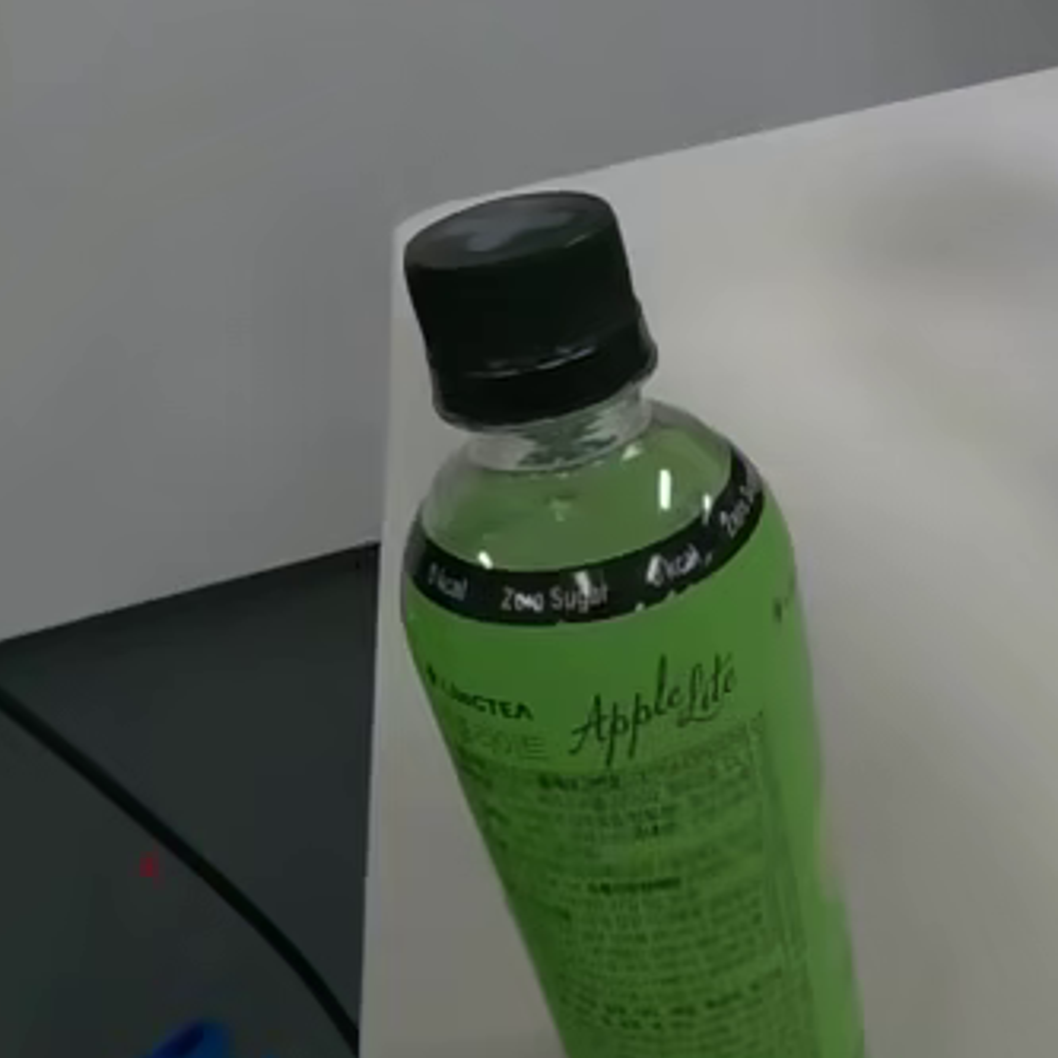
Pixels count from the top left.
Placing ten identical items end to end, which would make the longer row: ten of the bottle at pixel (614, 649) or the black cap at pixel (513, 309)? -> the bottle
If a slot were cut just big enough for the bottle at pixel (614, 649) to pass through lying flat, could the black cap at pixel (513, 309) also pass through it? -> yes
